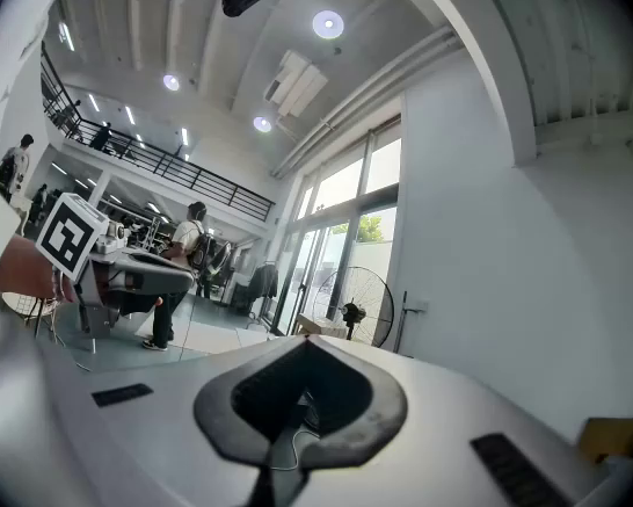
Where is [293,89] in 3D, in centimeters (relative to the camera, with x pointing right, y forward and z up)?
(-50.1, 322.0, 390.9)

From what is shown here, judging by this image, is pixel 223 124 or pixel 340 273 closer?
pixel 340 273

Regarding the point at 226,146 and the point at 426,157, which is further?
the point at 226,146

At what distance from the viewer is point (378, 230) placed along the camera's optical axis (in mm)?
2439

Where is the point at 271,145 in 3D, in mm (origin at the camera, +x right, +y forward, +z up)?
(-1609, 5658, 3954)

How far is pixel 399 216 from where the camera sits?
1753 mm

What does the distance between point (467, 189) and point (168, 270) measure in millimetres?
1909

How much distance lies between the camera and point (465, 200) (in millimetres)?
1209

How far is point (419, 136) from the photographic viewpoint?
181.1 cm

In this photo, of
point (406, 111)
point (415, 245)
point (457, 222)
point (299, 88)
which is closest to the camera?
point (457, 222)

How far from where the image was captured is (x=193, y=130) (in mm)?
4451

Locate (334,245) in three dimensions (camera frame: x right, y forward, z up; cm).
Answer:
(32.8, 317.0, 14.9)

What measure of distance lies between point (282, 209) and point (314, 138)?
230.8cm

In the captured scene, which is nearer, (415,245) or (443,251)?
(443,251)

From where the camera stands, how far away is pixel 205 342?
83.37 inches

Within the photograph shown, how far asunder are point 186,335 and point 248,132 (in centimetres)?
652.2

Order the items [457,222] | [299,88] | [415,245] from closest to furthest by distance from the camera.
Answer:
[457,222]
[415,245]
[299,88]

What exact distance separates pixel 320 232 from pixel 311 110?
343.5 cm

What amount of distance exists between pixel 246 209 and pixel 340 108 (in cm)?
419.2

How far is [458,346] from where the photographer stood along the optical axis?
951 mm

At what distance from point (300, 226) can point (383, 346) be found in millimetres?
3513

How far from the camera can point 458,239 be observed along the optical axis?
1.195 meters

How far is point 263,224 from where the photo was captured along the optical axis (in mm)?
5902
